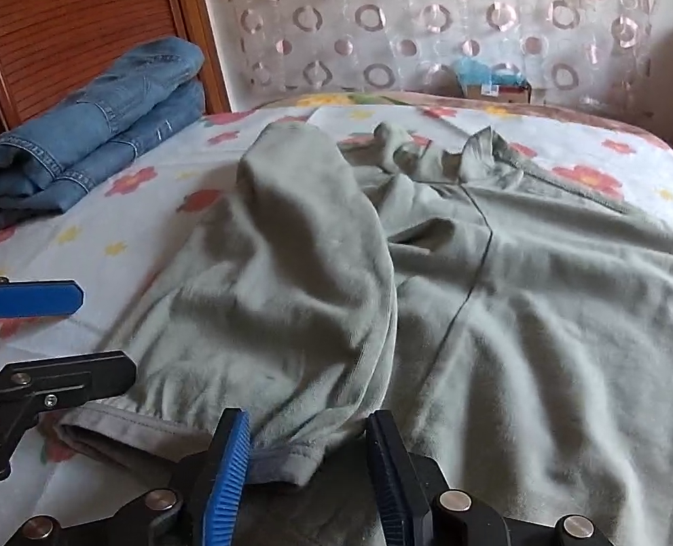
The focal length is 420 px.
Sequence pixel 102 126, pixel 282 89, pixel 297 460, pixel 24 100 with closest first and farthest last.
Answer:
pixel 297 460 < pixel 102 126 < pixel 24 100 < pixel 282 89

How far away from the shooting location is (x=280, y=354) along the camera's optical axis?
0.17 meters

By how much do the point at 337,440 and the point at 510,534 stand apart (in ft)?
0.23

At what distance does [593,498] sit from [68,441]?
8.05 inches

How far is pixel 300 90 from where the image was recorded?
7.561 feet

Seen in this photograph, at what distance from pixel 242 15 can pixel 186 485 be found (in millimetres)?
2548

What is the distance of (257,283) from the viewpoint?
0.19 meters

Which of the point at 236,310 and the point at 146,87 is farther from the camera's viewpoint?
the point at 146,87

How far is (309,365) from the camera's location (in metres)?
0.16

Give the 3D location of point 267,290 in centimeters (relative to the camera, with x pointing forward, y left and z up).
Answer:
(18.8, 3.0, -0.8)

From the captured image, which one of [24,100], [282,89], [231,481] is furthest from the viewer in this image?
[282,89]

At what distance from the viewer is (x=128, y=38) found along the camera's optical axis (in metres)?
0.98

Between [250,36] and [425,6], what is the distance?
969 mm

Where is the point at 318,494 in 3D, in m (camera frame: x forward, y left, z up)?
(0.122, 0.005, -0.069)

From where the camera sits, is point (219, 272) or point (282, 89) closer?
point (219, 272)

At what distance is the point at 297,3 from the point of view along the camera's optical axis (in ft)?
6.50

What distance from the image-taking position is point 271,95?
2.37 metres

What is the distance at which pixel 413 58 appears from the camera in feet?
6.61

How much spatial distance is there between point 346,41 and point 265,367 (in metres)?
2.28

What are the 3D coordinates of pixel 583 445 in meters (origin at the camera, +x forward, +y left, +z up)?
(0.120, -0.084, -0.054)

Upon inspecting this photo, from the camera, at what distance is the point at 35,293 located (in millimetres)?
191

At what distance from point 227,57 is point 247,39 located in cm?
17.8

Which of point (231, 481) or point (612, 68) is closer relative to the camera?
point (231, 481)
